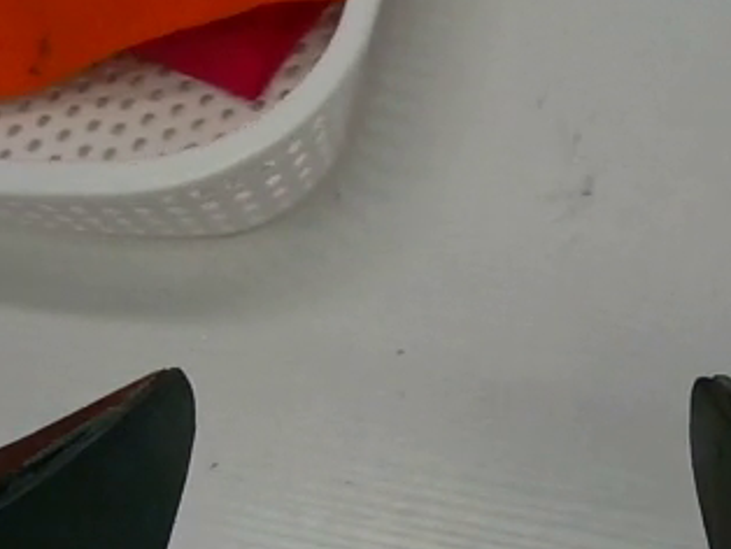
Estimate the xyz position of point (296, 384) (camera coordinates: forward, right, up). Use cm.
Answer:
(33.0, -2.4, -3.9)

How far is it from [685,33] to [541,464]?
0.631 ft

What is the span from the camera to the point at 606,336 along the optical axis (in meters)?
0.322

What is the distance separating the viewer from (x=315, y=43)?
38.5cm

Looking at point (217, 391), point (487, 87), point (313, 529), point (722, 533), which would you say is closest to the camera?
point (722, 533)

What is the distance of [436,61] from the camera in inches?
15.01

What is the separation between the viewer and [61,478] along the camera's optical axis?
0.351ft

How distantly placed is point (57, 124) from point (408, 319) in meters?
0.167

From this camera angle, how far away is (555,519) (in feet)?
0.977

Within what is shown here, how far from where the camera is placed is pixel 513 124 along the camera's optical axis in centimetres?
36.4

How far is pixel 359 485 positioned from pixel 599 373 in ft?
0.301

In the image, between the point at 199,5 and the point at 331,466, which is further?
the point at 199,5

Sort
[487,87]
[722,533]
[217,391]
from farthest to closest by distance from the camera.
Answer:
[487,87], [217,391], [722,533]

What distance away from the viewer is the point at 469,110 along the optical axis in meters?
0.369

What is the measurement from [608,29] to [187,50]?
0.172 m

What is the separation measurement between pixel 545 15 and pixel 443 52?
47mm

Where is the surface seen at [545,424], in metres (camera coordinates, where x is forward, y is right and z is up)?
(0.311, 0.063, -0.052)

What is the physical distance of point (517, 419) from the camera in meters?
0.314

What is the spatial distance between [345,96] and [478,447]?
0.128m

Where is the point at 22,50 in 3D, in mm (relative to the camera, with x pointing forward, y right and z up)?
(373, -132, 87)

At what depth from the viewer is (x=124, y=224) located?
334 mm

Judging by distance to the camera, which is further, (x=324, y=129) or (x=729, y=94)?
(x=729, y=94)

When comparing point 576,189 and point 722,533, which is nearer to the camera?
point 722,533
